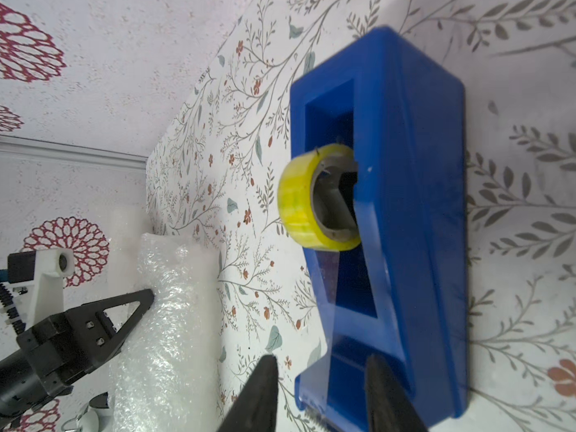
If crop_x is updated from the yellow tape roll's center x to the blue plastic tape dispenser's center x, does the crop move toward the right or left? right
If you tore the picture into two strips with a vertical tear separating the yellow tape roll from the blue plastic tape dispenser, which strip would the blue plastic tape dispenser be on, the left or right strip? right
